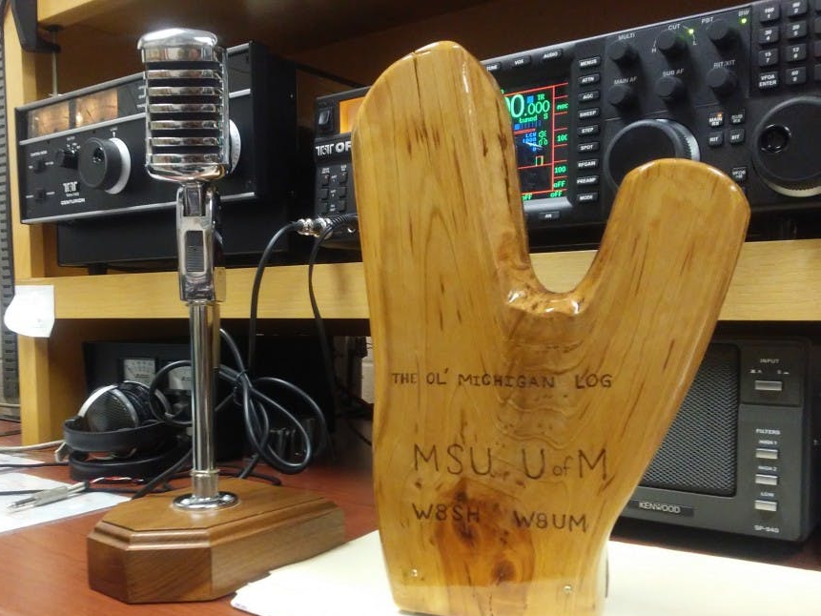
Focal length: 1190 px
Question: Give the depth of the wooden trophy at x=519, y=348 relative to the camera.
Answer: Roughly 729 mm.

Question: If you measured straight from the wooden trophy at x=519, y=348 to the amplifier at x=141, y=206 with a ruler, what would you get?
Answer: Roughly 534 mm.

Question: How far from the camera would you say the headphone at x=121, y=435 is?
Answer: Roughly 1090 mm.

